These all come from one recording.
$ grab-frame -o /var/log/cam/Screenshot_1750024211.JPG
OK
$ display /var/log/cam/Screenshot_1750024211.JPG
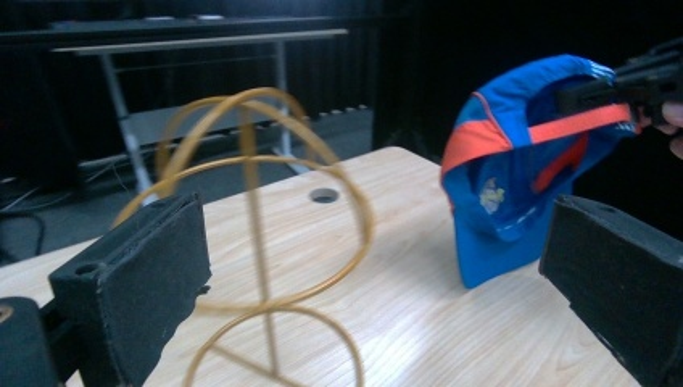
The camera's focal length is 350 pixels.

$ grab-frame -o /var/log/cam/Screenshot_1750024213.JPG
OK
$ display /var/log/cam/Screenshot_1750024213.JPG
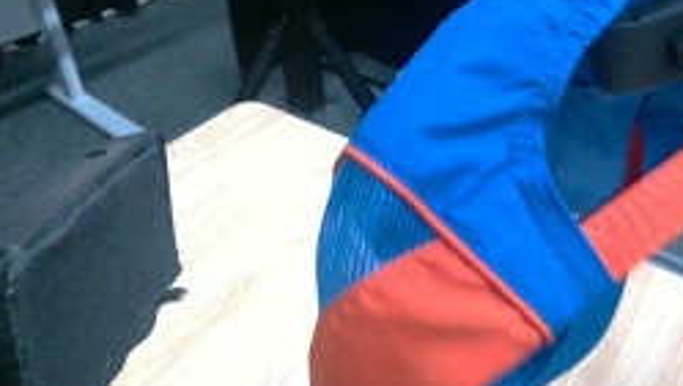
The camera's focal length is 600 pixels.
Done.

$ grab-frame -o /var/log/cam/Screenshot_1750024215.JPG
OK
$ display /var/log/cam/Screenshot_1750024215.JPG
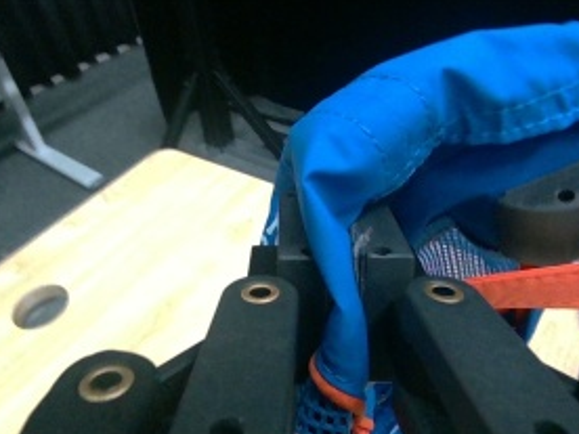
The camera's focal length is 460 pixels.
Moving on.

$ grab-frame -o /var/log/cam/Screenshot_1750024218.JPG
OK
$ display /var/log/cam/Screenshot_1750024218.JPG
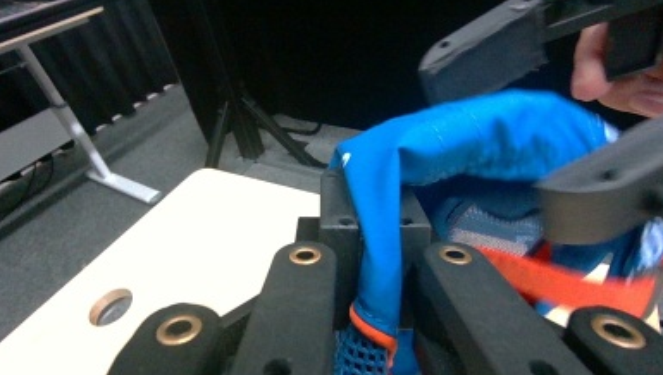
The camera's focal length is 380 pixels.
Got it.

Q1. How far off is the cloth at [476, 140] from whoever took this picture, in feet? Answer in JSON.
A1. {"estimate_ft": 0.3}

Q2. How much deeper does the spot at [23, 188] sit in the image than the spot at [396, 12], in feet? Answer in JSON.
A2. {"estimate_ft": 1.8}

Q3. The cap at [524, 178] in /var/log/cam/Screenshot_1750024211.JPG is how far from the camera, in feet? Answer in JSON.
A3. {"estimate_ft": 1.3}

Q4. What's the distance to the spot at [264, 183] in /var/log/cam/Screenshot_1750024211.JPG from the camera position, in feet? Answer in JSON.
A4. {"estimate_ft": 6.0}

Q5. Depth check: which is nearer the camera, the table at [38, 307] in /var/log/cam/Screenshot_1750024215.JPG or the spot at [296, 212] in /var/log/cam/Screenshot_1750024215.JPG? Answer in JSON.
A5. {"estimate": "spot at [296, 212] in /var/log/cam/Screenshot_1750024215.JPG"}

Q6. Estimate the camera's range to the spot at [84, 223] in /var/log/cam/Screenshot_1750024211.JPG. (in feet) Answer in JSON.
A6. {"estimate_ft": 4.9}

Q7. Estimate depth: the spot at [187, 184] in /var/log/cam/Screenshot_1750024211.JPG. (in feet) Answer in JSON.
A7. {"estimate_ft": 5.9}

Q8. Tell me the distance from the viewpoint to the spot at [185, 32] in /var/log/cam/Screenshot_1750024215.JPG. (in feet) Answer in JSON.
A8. {"estimate_ft": 4.5}

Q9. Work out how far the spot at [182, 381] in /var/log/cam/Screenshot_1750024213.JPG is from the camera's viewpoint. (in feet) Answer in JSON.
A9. {"estimate_ft": 1.3}

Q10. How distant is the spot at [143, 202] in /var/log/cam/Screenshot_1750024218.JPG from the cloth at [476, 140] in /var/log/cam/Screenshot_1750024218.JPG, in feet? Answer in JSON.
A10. {"estimate_ft": 5.5}

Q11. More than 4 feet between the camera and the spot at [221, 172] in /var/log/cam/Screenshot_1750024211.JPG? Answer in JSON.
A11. {"estimate": true}

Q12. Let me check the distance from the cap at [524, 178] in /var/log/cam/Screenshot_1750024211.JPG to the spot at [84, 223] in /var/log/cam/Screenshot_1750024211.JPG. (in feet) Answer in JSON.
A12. {"estimate_ft": 5.6}

